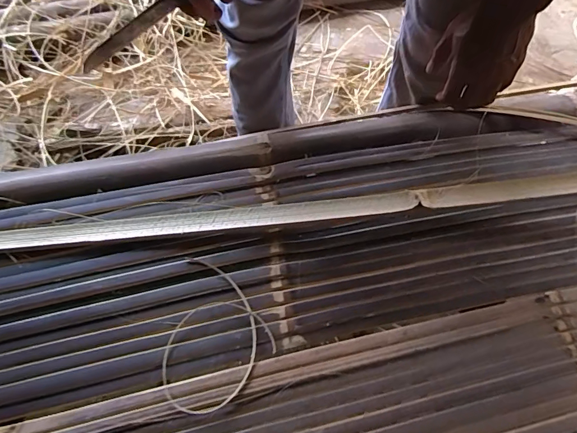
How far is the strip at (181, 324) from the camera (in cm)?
40.1
